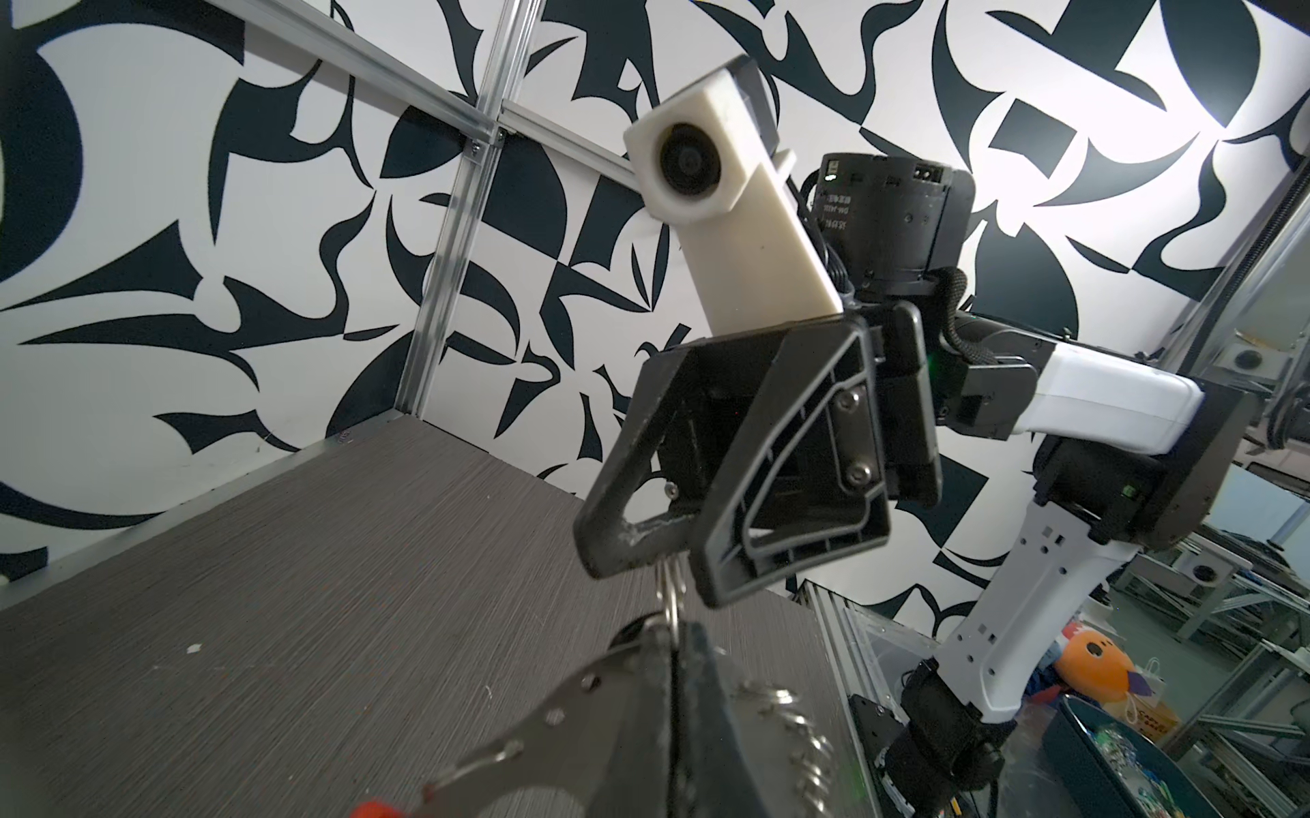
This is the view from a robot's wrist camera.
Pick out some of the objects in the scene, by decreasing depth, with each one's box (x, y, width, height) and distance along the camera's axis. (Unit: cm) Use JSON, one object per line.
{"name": "orange plush toy", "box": [1054, 627, 81, 77], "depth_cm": 76.0}
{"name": "dark blue plastic bin", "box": [1043, 697, 178, 121], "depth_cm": 57.8}

